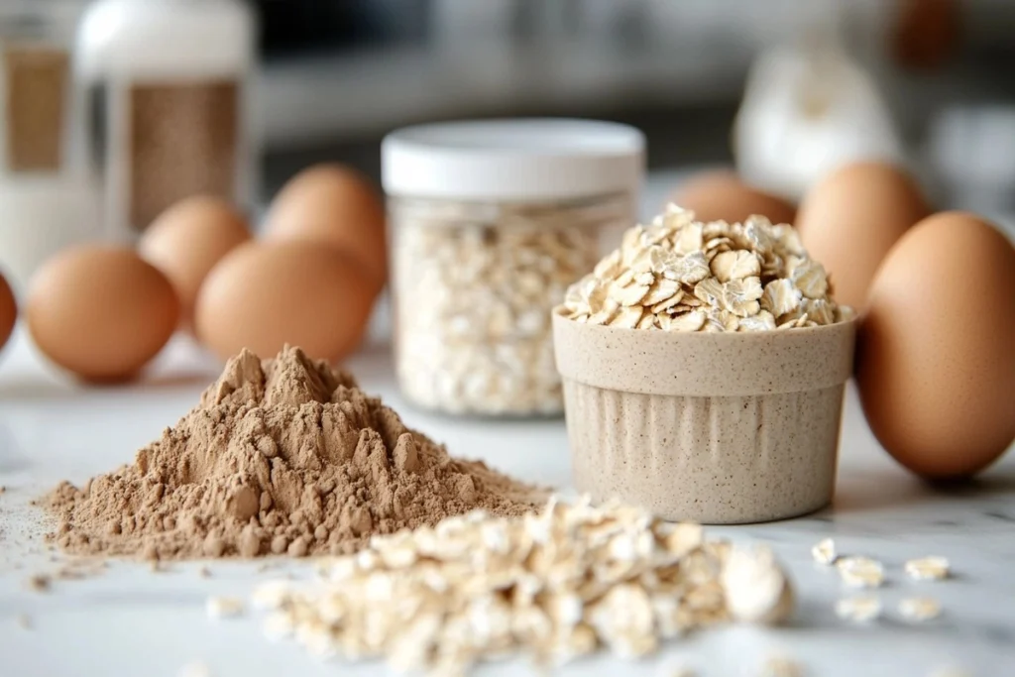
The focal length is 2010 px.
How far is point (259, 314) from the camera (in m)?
0.56
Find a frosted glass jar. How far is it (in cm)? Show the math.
Location: (498, 252)
Edges: (436, 410), (546, 120)
Size in pixels = √((546 − 436)² + (410 − 120)²) = 310 px
Actual size ≈ 8.2 cm
Depth = focal length × actual size / size in pixels = 2010 × 8.2 / 310 = 53.2 cm
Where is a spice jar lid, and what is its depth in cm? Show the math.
Location: (512, 159)
Edges: (381, 163), (642, 157)
Size in pixels = √((642 − 381)² + (163 − 157)²) = 261 px
Actual size ≈ 6.9 cm
Depth = focal length × actual size / size in pixels = 2010 × 6.9 / 261 = 53.1 cm
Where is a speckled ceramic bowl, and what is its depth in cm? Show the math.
Location: (706, 418)
Edges: (565, 408), (838, 426)
Size in pixels = √((838 − 565)² + (426 − 408)²) = 274 px
Actual size ≈ 6.0 cm
Depth = focal length × actual size / size in pixels = 2010 × 6.0 / 274 = 44.0 cm
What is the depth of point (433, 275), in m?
0.53
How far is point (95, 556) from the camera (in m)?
0.42
